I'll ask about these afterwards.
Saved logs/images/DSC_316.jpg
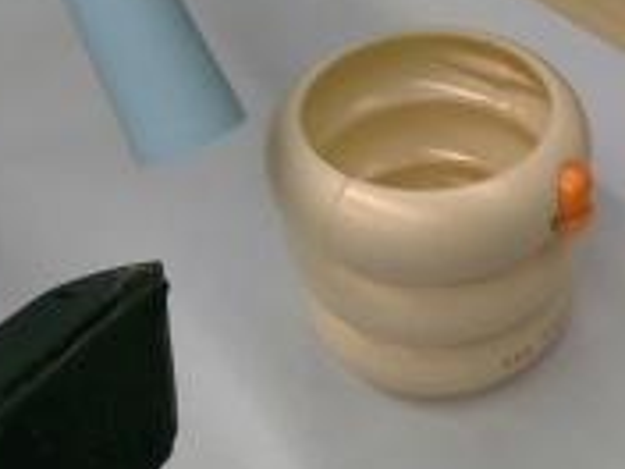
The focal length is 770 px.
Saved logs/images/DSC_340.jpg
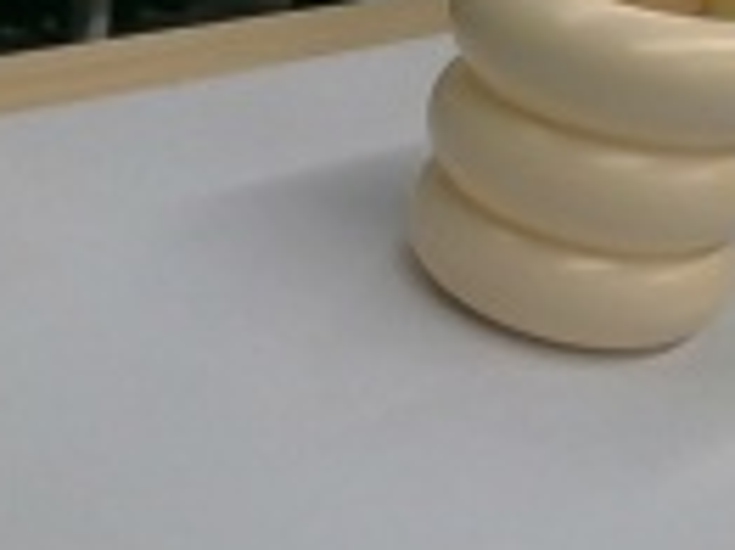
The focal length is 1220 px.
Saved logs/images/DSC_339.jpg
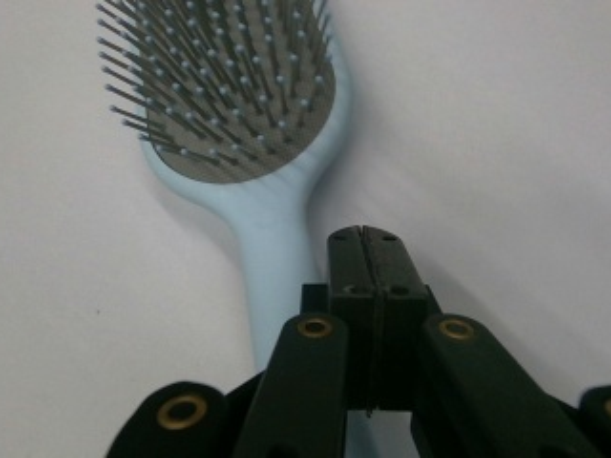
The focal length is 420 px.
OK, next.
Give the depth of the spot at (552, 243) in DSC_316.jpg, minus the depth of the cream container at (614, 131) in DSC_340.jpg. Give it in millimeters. -97
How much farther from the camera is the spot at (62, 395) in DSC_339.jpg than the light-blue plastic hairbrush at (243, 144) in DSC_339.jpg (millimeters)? 25
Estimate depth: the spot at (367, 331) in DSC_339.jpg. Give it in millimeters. 74
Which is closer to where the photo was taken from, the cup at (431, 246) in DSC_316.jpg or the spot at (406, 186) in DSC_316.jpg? cup at (431, 246) in DSC_316.jpg
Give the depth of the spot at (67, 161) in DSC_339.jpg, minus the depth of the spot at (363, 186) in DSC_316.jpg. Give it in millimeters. -69
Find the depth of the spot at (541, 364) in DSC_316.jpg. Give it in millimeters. 279
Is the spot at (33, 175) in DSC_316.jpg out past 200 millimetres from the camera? Yep
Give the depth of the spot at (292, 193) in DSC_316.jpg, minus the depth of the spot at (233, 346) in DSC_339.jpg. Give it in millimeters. 108
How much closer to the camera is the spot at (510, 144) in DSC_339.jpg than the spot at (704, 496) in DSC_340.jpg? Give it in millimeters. 176
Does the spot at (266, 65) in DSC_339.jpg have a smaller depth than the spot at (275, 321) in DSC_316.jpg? Yep
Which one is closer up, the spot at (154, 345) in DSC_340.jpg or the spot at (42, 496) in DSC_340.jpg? spot at (42, 496) in DSC_340.jpg
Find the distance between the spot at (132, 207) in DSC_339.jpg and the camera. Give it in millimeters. 142
